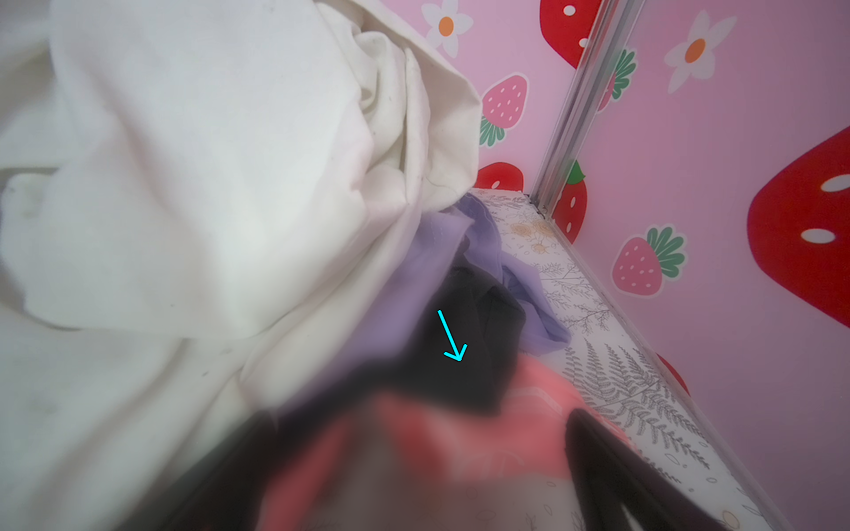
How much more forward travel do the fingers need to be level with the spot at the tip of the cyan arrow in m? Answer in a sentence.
Projected onto the approach axis, the distance from the fingertips to the spot at the tip of the cyan arrow comes to 0.04 m.
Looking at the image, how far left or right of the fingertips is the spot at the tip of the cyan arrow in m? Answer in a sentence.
The arm's lateral step to align the jaws with the spot at the tip of the cyan arrow is 0.02 m to the right.
